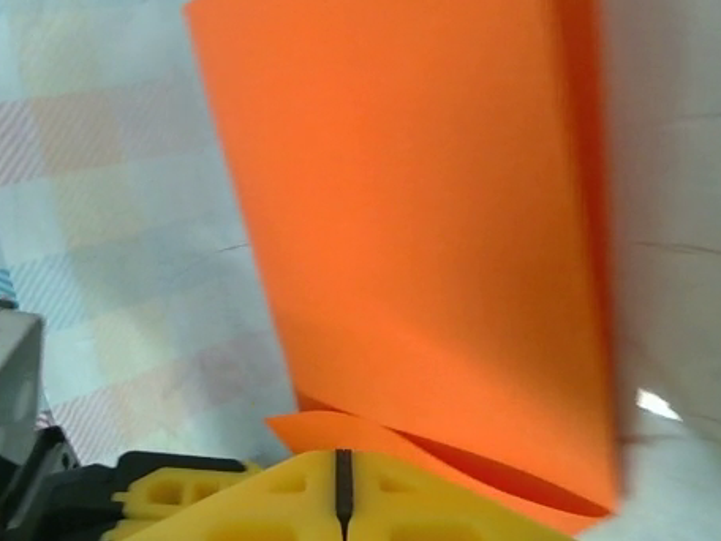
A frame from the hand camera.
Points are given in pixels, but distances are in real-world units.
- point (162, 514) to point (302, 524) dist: 4.7 inches
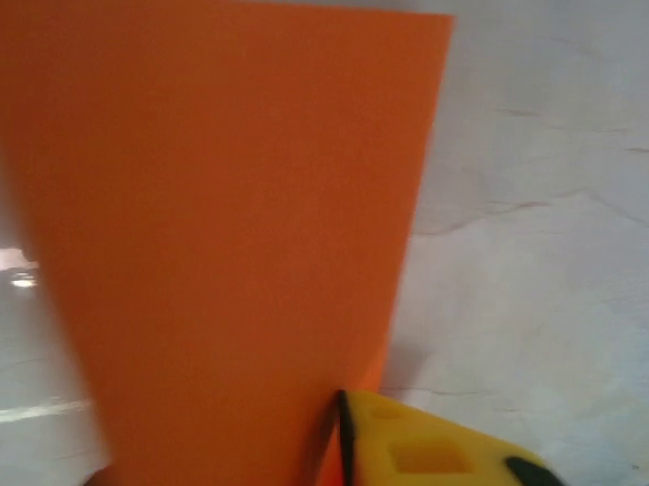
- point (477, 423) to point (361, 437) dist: 5.5 inches
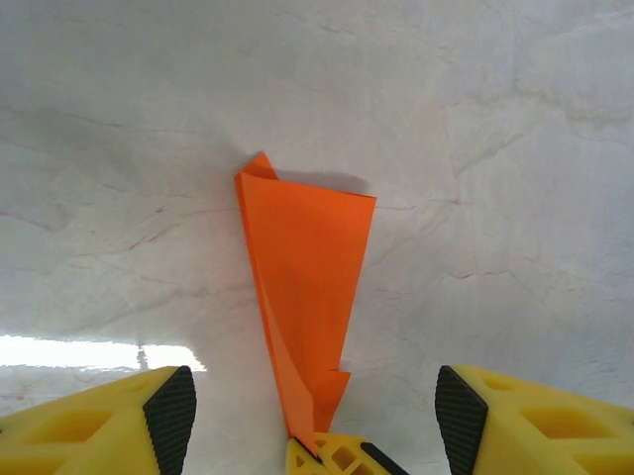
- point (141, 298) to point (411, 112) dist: 6.4 inches
